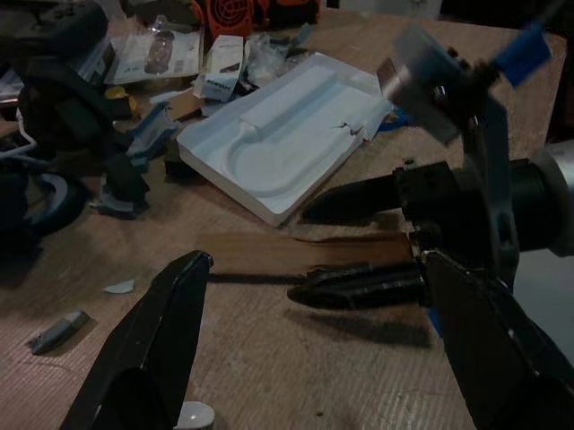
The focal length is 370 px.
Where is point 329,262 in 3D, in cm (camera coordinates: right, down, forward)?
(2.3, 3.0, 22.4)

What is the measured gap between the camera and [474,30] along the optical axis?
508 millimetres

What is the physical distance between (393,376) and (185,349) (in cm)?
13.5

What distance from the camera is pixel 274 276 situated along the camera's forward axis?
0.734ft

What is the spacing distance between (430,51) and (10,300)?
0.879ft

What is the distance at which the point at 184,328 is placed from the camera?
0.270ft

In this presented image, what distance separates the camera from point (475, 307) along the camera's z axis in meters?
0.080

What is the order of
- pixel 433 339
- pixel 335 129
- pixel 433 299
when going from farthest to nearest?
pixel 335 129, pixel 433 339, pixel 433 299

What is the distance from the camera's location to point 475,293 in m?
0.079

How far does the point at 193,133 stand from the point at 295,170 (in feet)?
0.280

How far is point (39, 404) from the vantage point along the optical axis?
0.584 feet

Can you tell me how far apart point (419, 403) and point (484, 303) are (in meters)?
0.123

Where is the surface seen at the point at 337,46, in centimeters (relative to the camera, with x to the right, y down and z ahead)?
(6.1, -22.3, 48.3)

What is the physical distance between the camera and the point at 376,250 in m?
0.221

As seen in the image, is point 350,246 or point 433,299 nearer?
point 433,299

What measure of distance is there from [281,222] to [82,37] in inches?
11.64

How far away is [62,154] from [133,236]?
0.123 meters

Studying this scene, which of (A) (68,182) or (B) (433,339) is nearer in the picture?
(B) (433,339)

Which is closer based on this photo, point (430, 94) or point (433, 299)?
point (433, 299)

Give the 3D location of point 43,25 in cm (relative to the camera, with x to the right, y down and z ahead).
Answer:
(-23.0, -17.5, 33.7)

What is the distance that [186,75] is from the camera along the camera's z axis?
0.402m

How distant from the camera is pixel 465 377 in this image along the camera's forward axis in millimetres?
82

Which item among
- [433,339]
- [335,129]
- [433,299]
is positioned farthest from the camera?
[335,129]
